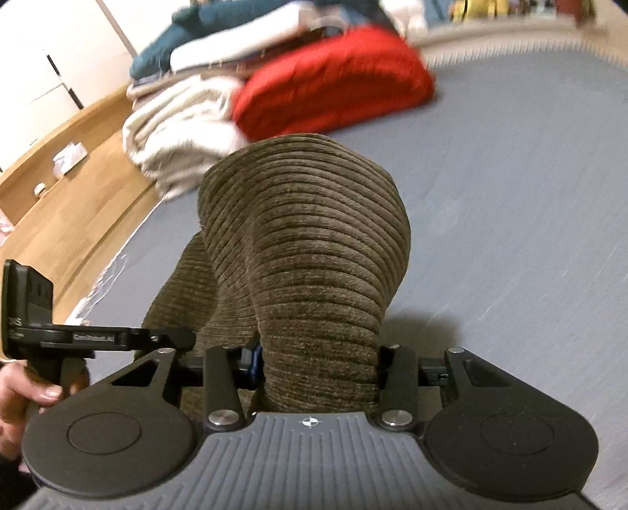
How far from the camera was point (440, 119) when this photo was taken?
59.7 cm

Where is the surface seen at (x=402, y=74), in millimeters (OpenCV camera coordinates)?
(232, -488, 612)

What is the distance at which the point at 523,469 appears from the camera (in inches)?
1.33

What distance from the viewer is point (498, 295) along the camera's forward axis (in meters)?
0.28

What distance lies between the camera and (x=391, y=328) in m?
0.33

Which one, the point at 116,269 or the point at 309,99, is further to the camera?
the point at 116,269

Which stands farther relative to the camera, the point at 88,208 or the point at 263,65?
the point at 88,208

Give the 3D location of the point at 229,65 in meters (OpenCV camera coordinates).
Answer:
(-0.274, -0.664, 0.788)

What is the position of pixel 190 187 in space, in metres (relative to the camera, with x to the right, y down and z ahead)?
(-0.503, -0.324, 1.121)

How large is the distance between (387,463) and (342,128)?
0.92 metres

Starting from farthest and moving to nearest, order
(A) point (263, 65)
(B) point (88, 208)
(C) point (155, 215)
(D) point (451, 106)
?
(C) point (155, 215)
(B) point (88, 208)
(A) point (263, 65)
(D) point (451, 106)

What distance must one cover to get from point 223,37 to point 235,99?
0.830 ft

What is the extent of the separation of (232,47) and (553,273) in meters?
1.02

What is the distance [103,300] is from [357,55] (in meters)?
1.14

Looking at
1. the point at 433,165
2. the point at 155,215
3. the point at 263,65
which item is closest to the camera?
the point at 433,165

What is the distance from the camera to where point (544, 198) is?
31.4 centimetres

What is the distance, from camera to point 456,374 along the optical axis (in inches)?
2.86

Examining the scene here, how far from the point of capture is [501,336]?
246 millimetres

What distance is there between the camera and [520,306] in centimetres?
25.3

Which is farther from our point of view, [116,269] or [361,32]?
[116,269]

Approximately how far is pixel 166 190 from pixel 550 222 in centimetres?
132.2

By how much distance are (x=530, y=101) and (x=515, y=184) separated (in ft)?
1.19

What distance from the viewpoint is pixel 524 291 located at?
0.26 metres
